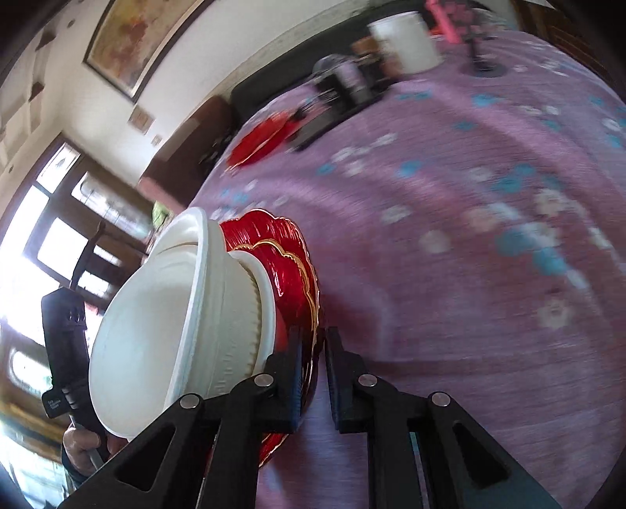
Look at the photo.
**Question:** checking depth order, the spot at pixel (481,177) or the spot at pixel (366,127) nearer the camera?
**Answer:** the spot at pixel (481,177)

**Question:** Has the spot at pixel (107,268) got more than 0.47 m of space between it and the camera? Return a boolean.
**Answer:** true

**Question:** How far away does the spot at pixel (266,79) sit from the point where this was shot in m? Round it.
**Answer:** 1.21 m

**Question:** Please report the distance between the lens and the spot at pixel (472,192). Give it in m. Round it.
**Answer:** 0.14 m

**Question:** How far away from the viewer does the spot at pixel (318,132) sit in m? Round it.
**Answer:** 0.30 m

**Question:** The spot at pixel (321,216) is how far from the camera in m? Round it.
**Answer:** 0.22 m

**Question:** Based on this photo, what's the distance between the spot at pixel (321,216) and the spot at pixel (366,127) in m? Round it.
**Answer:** 0.14 m

